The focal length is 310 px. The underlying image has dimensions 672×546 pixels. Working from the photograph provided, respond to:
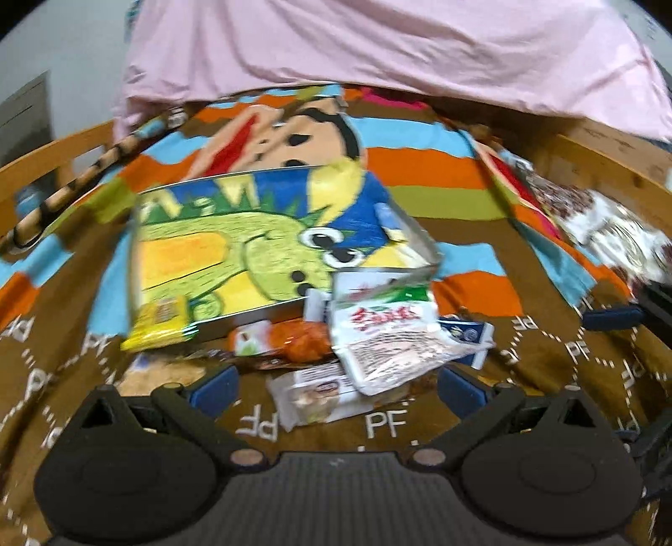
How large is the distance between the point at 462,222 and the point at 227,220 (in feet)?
1.14

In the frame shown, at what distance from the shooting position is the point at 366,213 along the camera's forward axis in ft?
1.48

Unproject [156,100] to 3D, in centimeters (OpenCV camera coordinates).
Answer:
(-45.3, -47.3, 56.1)

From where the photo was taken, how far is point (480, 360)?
26.7 cm

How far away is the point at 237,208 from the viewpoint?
0.42m

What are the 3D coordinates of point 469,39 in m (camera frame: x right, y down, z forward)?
(0.277, -0.544, 0.462)

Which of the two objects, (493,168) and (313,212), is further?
(493,168)

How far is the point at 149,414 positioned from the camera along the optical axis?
75 mm

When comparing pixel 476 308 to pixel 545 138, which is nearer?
pixel 476 308

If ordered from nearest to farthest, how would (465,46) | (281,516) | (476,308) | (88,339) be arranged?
(281,516), (88,339), (476,308), (465,46)

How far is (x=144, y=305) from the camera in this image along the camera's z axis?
0.27 metres

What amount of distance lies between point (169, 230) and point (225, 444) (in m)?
0.38

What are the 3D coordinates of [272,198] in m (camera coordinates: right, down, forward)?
(-0.100, -0.141, 0.443)

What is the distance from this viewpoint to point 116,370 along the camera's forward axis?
8.19 inches

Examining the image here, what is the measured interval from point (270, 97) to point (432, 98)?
37.4 cm

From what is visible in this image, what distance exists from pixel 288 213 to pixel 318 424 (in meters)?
0.31

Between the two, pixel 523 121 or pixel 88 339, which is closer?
pixel 88 339

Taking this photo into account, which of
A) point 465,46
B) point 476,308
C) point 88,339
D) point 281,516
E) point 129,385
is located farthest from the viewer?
point 465,46

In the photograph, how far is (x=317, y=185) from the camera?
1.559 ft

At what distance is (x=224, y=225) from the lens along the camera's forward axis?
39.1cm

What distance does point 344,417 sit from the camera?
215 mm

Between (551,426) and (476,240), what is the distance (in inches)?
15.64

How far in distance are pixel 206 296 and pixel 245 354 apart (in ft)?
0.37
